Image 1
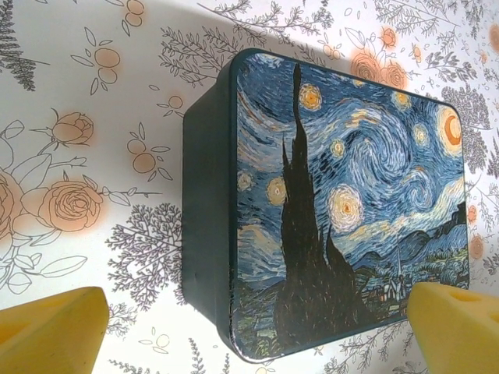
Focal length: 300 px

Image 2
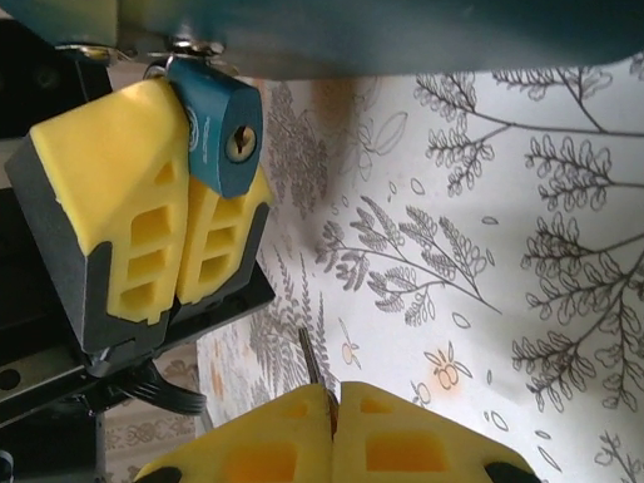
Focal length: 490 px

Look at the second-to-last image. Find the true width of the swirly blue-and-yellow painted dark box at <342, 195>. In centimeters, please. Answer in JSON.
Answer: {"result_cm": 12.6}
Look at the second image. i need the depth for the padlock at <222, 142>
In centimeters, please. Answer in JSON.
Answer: {"result_cm": 10.1}
